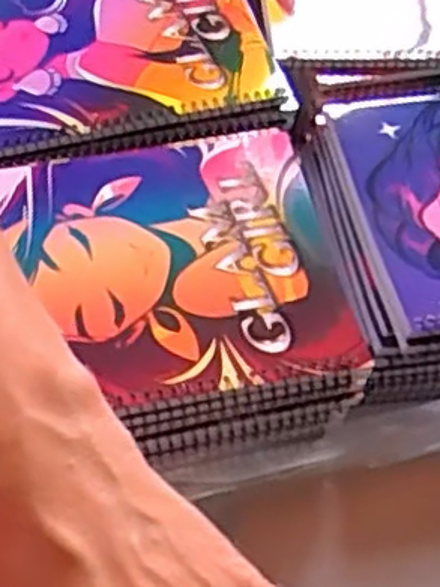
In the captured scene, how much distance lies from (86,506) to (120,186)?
251mm

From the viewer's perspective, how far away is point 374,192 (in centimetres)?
50.2

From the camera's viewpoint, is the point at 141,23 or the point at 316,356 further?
the point at 141,23

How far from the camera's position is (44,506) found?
0.820 ft

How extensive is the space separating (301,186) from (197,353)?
115mm

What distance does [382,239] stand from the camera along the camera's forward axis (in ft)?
1.590

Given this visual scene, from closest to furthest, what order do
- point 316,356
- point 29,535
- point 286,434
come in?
1. point 29,535
2. point 316,356
3. point 286,434

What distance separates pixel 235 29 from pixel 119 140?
109mm

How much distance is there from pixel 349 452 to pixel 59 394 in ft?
0.864

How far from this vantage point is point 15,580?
247 mm

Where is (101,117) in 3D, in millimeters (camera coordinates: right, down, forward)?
(-67, -99, 496)

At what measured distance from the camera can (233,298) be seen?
0.451 m

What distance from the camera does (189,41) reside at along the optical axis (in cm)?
53.4

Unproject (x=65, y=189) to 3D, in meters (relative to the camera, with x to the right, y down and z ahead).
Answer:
(-0.082, -0.055, 0.471)

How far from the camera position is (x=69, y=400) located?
26.8 centimetres

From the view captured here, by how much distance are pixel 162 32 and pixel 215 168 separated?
0.108 meters

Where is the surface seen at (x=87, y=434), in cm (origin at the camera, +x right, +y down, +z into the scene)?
(-3.9, 4.1, 26.3)

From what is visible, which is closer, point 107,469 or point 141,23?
point 107,469

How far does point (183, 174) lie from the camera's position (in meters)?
0.488

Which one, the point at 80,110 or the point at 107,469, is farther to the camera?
the point at 80,110

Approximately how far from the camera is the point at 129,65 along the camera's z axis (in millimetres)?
520

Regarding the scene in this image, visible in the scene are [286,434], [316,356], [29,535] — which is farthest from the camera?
[286,434]
